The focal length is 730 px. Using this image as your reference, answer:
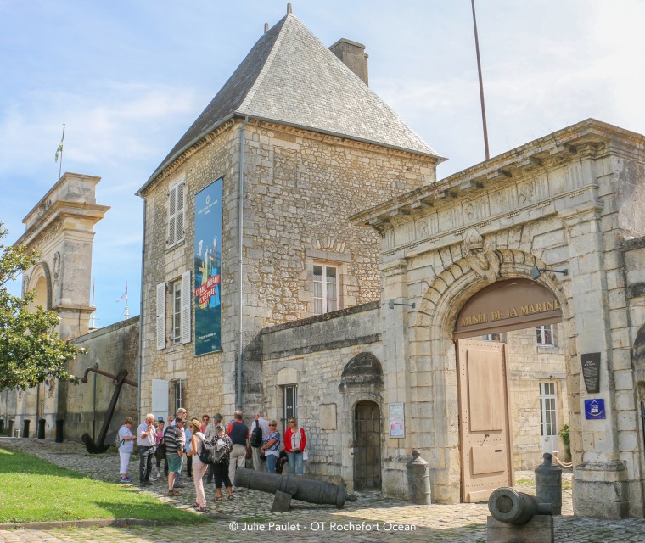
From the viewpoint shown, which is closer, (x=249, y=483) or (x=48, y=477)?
(x=249, y=483)

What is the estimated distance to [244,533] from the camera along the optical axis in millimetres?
7930

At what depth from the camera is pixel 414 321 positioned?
11.2m

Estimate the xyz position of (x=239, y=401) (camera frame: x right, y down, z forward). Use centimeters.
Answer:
(-160, 253, 1420)

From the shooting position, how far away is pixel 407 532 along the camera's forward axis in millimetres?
7945

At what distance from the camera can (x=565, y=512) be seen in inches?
362

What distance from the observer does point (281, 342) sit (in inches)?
556

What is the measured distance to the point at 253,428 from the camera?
1302 cm

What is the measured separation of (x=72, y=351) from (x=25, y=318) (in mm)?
1804

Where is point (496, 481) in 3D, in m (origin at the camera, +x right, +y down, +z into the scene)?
(2.68, 3.24, 11.30)

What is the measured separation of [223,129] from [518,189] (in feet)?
25.7

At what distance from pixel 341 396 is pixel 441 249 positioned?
312 cm

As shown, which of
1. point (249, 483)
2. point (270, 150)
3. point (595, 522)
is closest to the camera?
point (595, 522)

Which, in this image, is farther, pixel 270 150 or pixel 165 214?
pixel 165 214

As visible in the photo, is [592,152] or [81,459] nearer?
[592,152]

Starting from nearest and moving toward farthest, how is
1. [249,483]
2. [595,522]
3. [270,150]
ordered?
[595,522]
[249,483]
[270,150]

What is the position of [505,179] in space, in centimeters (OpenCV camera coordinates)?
(244, -123, 977)

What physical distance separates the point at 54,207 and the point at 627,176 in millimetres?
22643

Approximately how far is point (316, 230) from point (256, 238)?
4.90 feet

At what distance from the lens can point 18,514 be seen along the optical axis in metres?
7.98

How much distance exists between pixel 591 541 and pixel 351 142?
1119 cm

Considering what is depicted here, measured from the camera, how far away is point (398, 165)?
56.8ft

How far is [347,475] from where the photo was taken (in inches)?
474
